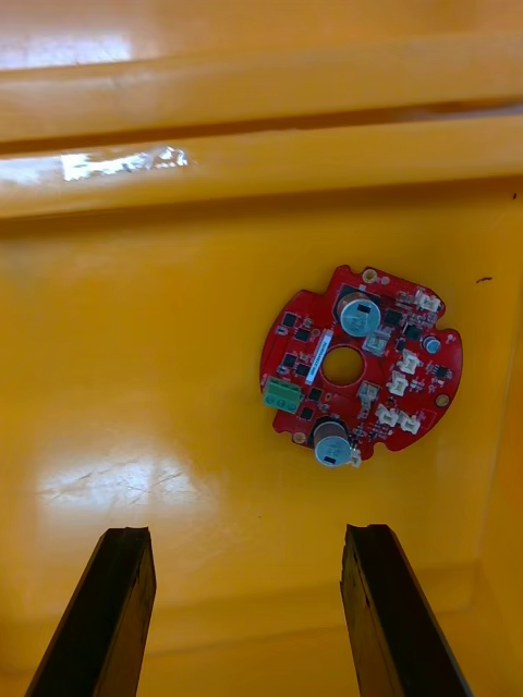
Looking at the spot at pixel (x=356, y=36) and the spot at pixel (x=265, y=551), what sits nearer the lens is the spot at pixel (x=356, y=36).
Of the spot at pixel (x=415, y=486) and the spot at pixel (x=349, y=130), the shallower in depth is the spot at pixel (x=349, y=130).
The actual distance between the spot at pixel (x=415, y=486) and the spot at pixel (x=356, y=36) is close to 22cm.
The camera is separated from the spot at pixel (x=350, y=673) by 25cm.
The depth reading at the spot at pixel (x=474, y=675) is 24cm.
